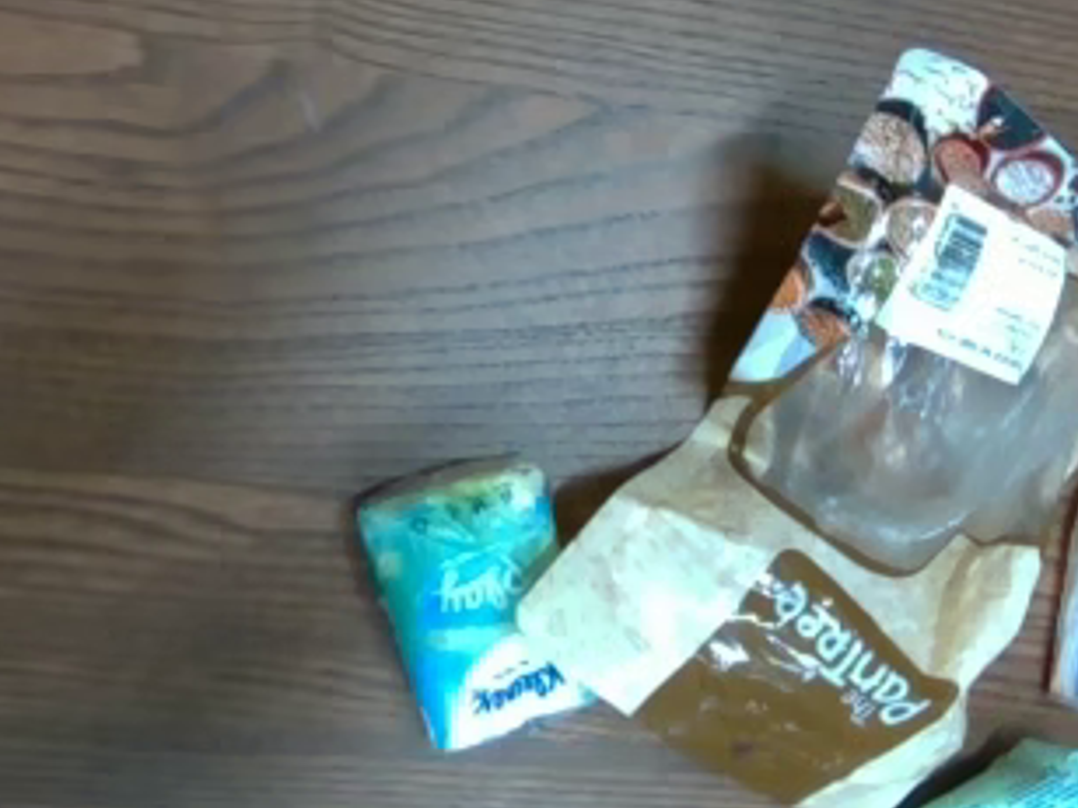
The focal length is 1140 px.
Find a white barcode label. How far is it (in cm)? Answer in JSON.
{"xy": [971, 302], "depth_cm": 29.7}
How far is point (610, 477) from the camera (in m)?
0.348
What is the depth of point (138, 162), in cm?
31.6
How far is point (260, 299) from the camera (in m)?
0.325
